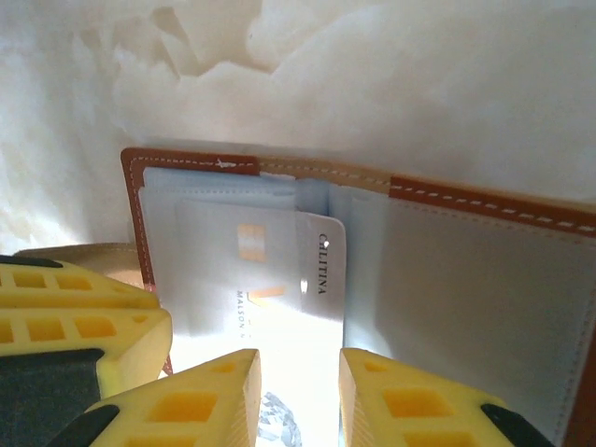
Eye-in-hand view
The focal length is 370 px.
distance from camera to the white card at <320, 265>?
About 100 millimeters.
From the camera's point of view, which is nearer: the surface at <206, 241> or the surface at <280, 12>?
The surface at <280, 12>.
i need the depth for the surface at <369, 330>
About 104 millimeters.
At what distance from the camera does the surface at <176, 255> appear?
About 129 millimeters.
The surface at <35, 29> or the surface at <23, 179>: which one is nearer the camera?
The surface at <35, 29>.
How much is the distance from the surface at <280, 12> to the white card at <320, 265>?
About 69 millimeters.
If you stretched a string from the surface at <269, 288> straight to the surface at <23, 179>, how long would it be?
About 149 millimeters.
